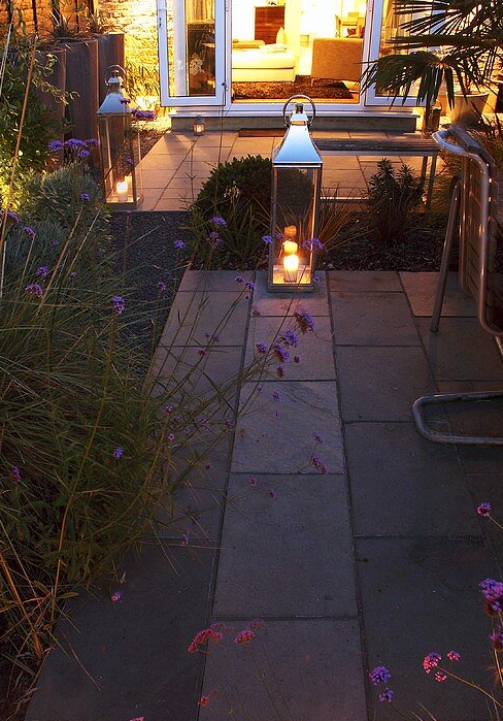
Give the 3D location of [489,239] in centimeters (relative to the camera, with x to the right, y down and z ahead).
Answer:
(81, -41, 263)

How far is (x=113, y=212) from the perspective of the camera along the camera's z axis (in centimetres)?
544

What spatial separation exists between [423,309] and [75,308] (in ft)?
6.62

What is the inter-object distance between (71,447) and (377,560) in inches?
39.1

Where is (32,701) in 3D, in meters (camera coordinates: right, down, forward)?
(-0.55, 0.86, 1.84)

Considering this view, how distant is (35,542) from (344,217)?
331 centimetres

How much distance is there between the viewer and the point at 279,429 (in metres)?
3.01

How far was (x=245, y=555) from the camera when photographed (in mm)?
2329

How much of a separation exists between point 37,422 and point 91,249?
146cm

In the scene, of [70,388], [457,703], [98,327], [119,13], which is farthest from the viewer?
[119,13]

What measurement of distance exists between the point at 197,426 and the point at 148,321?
120 cm

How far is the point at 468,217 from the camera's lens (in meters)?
3.01

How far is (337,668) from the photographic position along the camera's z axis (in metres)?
1.93

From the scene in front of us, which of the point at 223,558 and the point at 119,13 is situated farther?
the point at 119,13

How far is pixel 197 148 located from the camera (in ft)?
26.3

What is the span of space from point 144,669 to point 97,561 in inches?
14.6

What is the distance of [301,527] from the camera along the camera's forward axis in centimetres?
245

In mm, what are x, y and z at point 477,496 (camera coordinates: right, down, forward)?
(771, 466, 2588)

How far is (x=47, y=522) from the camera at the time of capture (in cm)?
223

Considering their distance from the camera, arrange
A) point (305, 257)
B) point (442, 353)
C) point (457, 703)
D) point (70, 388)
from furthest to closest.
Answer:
1. point (305, 257)
2. point (442, 353)
3. point (70, 388)
4. point (457, 703)

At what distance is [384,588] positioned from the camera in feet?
7.23

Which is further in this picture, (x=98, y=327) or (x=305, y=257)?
(x=305, y=257)
